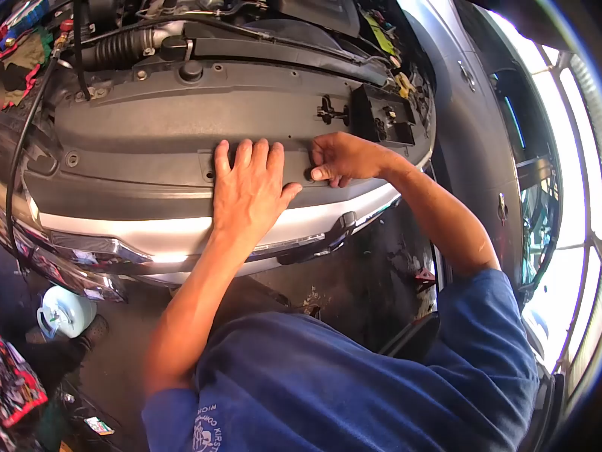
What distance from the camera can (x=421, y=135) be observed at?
24.76 inches

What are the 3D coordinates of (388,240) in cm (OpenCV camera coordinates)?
(78.6, 13.2, 196.3)

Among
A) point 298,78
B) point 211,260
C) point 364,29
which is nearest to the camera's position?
point 211,260

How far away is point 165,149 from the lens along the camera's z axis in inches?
9.20

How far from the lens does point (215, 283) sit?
0.260 m

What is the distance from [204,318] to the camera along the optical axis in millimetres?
255

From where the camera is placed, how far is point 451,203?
27.0 cm

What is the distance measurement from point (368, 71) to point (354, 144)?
0.353 m

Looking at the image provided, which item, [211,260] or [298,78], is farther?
[298,78]

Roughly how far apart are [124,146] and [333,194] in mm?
375

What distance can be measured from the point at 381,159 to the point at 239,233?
21.5 centimetres

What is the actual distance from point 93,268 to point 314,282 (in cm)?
130.9

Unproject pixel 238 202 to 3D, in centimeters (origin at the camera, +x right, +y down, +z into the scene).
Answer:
(-7.5, -2.8, 27.0)

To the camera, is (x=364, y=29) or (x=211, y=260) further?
(x=364, y=29)

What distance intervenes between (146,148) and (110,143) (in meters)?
0.049

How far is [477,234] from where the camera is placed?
251 millimetres

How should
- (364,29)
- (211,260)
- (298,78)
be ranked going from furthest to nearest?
(364,29), (298,78), (211,260)

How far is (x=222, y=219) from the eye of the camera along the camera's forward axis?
276 millimetres

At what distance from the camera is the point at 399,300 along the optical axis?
80.25 inches

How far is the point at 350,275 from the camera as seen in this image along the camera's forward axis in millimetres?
1712

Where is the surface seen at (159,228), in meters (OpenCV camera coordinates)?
(-0.179, 0.003, 0.253)

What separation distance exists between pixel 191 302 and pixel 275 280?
3.919 ft
